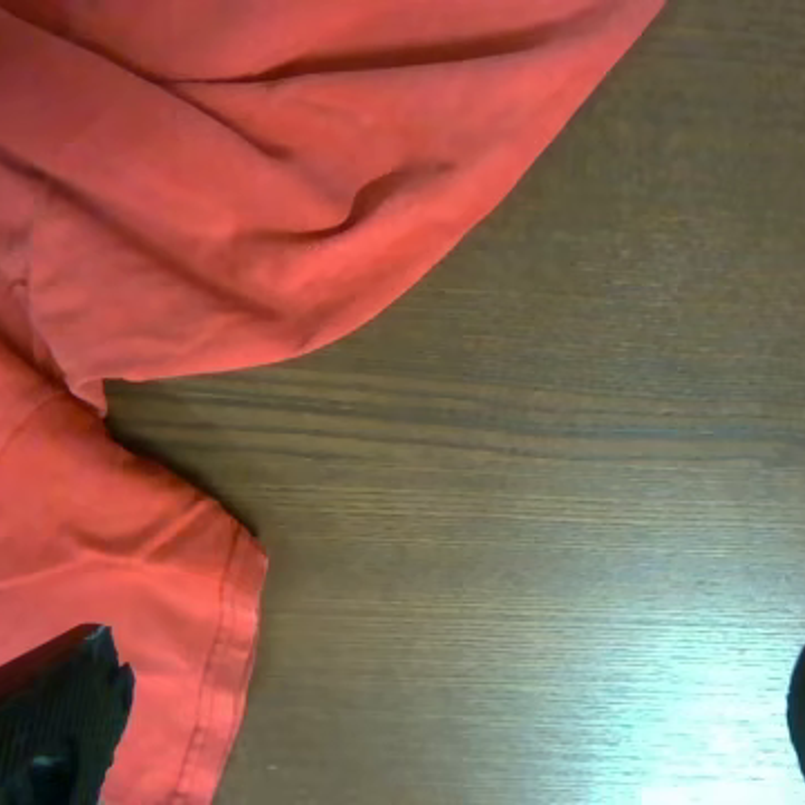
Should a person facing the camera turn right to look at the T-shirt at [88, 191]? Answer: yes
Gust hitting the T-shirt at [88, 191] on its centre-facing side: would it move right or left in the photo? Answer: left
